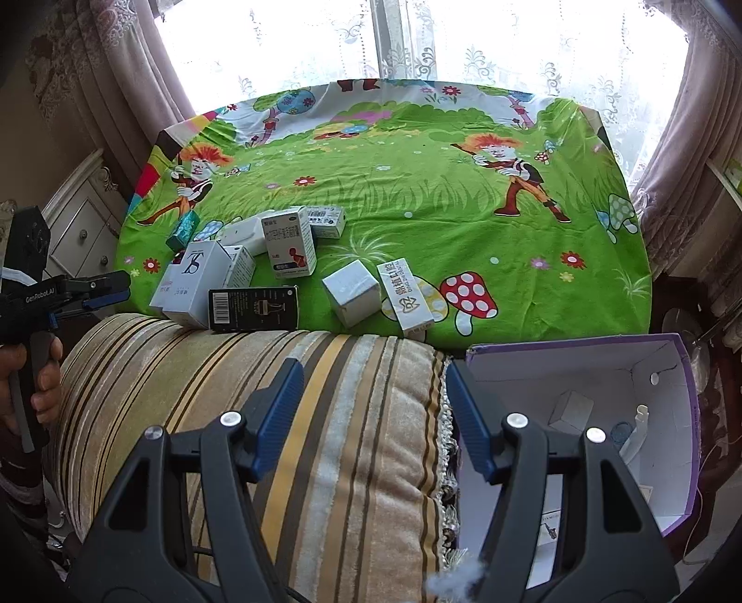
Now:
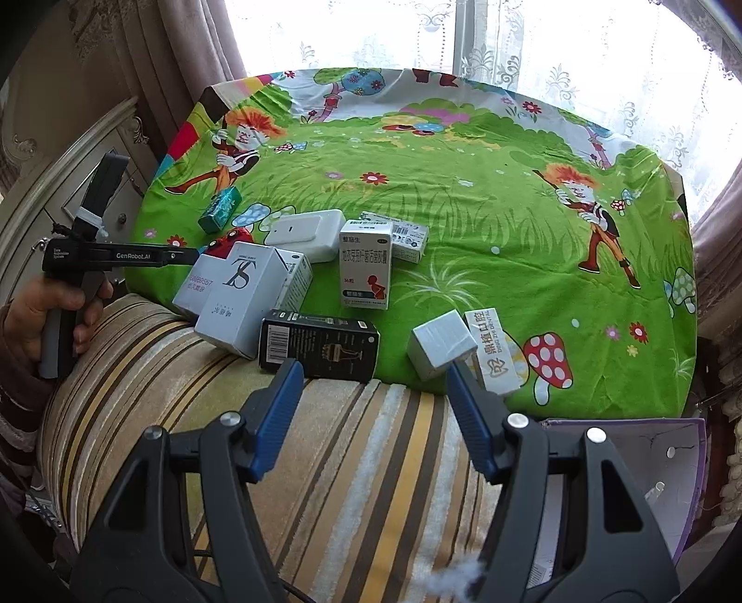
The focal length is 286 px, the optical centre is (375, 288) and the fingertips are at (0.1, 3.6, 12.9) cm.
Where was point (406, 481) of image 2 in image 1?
[311, 391]
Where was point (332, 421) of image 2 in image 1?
[258, 353]
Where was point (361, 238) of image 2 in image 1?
[277, 220]
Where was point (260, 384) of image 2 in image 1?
[210, 340]
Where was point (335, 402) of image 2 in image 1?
[262, 342]
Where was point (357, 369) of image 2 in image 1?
[283, 319]
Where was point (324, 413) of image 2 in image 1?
[253, 349]
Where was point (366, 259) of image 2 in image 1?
[284, 235]
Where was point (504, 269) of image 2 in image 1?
[417, 228]
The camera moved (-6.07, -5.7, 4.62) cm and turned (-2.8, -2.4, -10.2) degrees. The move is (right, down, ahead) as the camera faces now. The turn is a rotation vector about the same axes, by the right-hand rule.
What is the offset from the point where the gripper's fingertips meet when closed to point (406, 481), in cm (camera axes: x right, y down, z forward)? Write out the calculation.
In image 1: (311, 391)
Lens distortion: too large to triangulate
Estimated depth ≈ 13.0 cm
Right of the camera ≈ 1.7 cm
Down from the camera ≈ 10.6 cm
From the fingertips = (right, down, depth) − fingertips = (1.7, 10.6, 13.0) − (0.1, 3.6, 12.9) = (1.6, 7.0, 0.1) cm
Between the fingers? no
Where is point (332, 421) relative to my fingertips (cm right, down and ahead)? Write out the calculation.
In image 1: (258, 353)
Lens distortion: too large to triangulate
Estimated depth ≈ 15.9 cm
Right of the camera ≈ -2.6 cm
Down from the camera ≈ 8.1 cm
From the fingertips = (right, down, depth) − fingertips = (-2.6, 8.1, 15.9) − (0.1, 3.6, 12.9) = (-2.7, 4.5, 3.0) cm
Between the fingers? no
